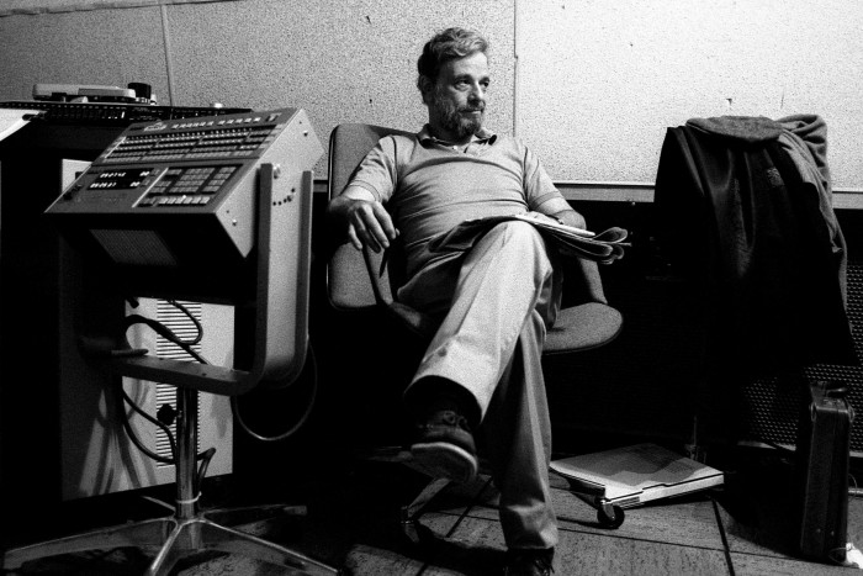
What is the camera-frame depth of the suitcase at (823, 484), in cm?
131.3
